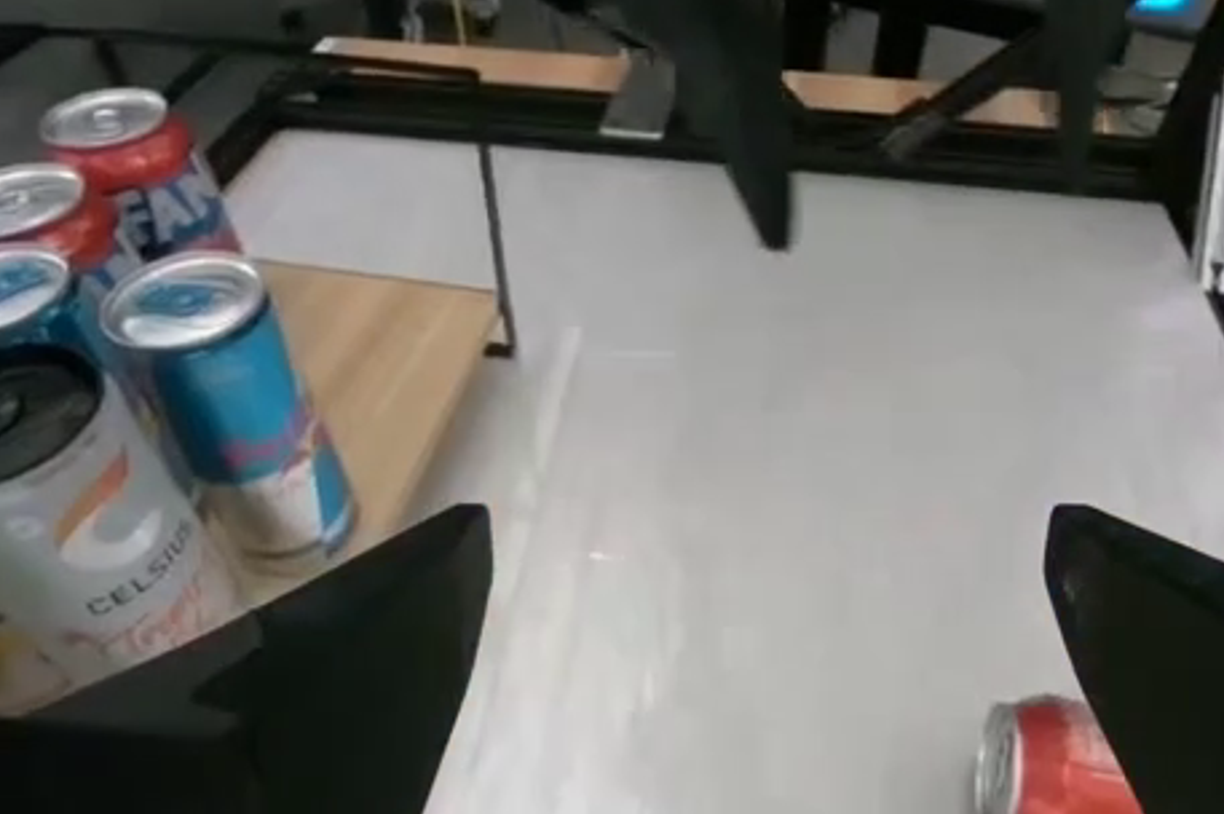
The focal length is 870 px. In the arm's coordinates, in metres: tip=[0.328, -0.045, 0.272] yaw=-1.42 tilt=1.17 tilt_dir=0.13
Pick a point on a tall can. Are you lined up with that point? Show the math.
Tall can: pixel (17, 464)
Going straight down, the gripper lands: below the picture
Error right in the picture ≈ -0.174 m
Error up in the picture ≈ 0.077 m
Picture right, in the arm's axes = (cos(yaw), sin(yaw)) = (cos(-1.42), sin(-1.42)) = (0.150, -0.989)
Picture up, in the arm's axes = (-sin(yaw), cos(yaw)) = (0.989, 0.150)
Move = error right × picture right + error up × picture up = -0.174 × (0.150, -0.989) + 0.077 × (0.989, 0.150) = (0.050, 0.184) m
Goal = tip + move = (0.328, -0.045) + (0.050, 0.184) = (0.378, 0.139) m
Length of the move = √(0.050² + 0.184²) = 0.191 m
Lined up (within 0.02 m)? 0.191 ≥ 0.02, so no
